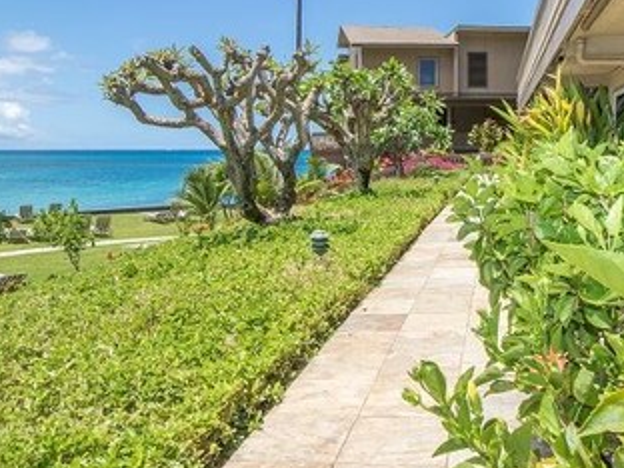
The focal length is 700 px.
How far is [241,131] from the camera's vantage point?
482 inches

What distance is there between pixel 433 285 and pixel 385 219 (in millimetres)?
4429

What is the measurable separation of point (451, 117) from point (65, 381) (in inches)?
1191

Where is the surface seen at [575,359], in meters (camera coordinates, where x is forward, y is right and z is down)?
(1.63, 0.62, 0.29)

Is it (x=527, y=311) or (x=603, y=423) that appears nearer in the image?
(x=603, y=423)

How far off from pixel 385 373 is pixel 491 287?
2.83 m

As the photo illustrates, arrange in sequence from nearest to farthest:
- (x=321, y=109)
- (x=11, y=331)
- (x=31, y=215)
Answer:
(x=11, y=331), (x=321, y=109), (x=31, y=215)

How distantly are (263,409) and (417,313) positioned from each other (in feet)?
8.50

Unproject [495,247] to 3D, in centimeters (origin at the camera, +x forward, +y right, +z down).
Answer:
(245, 65, 4)

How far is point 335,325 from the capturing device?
6.53m

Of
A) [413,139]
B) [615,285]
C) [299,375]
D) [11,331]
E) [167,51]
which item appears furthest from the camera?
[413,139]

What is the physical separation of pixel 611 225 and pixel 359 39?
32.1m

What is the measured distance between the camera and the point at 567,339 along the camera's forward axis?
65.1 inches

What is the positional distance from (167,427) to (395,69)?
16786 millimetres

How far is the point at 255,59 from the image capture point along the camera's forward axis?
11972mm

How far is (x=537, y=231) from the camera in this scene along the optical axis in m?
1.82

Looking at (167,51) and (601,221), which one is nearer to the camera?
(601,221)

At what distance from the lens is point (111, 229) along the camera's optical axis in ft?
79.6

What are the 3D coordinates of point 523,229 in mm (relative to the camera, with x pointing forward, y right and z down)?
(2128, 653, -16)

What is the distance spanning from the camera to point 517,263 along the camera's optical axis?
2186mm

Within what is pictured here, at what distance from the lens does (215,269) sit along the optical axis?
8.78 metres

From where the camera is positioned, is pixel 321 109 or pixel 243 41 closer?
pixel 243 41

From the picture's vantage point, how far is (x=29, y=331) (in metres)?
6.59
